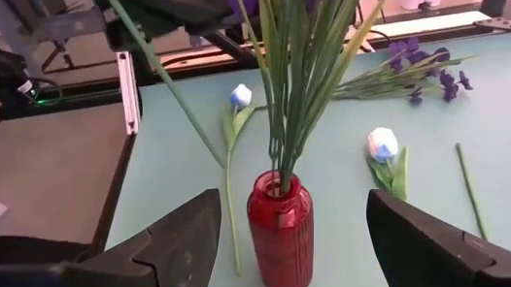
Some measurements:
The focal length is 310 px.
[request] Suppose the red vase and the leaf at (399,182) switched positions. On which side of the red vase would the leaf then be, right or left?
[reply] left
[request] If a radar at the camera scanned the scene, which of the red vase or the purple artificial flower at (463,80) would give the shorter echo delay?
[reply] the red vase
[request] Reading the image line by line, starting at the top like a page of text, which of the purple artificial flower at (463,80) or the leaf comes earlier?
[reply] the purple artificial flower
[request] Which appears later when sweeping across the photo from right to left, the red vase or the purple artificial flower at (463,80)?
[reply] the red vase
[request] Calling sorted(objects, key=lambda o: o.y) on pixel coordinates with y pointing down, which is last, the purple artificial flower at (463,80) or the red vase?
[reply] the red vase
